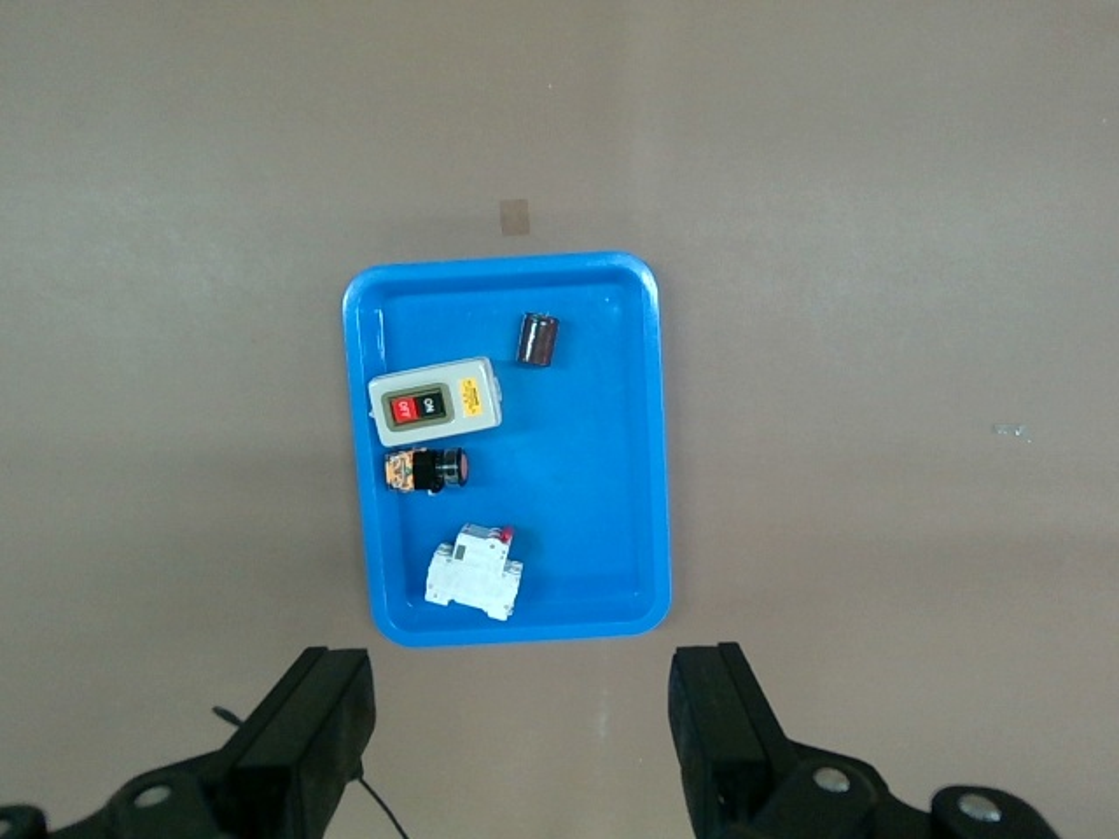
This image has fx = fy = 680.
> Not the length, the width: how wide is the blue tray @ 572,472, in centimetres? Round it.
26 centimeters
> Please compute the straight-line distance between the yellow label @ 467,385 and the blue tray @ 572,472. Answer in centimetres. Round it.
13 centimeters
